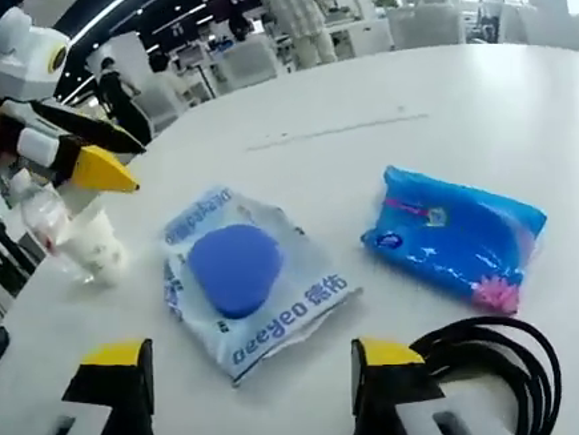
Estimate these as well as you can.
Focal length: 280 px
> Tell me the distance between the spot at pixel [349, 55] and the spot at pixel [481, 185]. Measure in cm.
291.5 cm
> Tell me the distance between the spot at pixel [338, 386] and the spot at pixel [180, 367]. Measure in cm.
11.7 cm
> Tell me the distance between the spot at pixel [422, 92] and the spot at pixel [213, 378]. Measure in cm.
52.4 cm
